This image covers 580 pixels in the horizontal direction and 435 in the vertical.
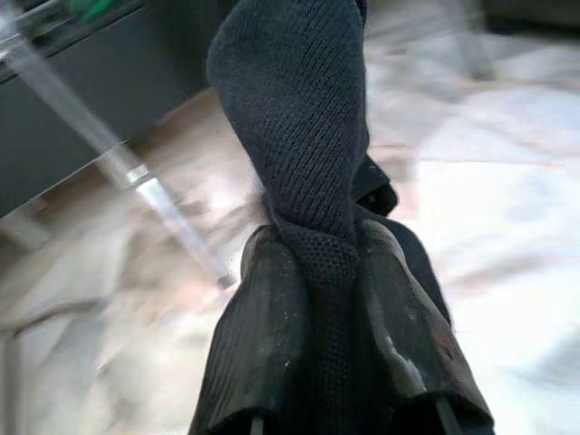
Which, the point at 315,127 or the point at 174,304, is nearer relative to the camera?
the point at 315,127

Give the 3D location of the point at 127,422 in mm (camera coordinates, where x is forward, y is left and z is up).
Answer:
(824, 375, -466)

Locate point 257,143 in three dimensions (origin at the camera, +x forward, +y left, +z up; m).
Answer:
(0.082, 0.008, 0.016)

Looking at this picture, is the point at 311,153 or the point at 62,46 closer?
the point at 311,153

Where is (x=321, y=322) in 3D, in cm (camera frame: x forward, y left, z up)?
(7.0, -0.5, -2.0)

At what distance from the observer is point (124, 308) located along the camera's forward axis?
39.97 inches

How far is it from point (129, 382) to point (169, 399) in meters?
0.12

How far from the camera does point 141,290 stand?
3.414 ft

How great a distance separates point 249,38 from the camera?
83mm

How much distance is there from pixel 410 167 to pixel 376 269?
40.04 inches

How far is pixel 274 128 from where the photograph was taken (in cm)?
7.9

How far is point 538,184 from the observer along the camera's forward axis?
2.913 feet

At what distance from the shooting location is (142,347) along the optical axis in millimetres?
922

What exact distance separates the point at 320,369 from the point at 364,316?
14 millimetres

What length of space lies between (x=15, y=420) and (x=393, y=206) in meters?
1.14

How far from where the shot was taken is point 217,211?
3.801 feet

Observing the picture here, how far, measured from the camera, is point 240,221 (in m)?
1.10

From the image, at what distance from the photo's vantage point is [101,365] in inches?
36.34

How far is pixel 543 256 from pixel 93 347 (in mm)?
1117

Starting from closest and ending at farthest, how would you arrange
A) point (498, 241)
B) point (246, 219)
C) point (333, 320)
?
point (333, 320)
point (498, 241)
point (246, 219)

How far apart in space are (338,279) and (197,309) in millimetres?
941

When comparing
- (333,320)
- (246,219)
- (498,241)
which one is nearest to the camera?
(333,320)

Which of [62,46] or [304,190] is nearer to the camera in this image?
[304,190]
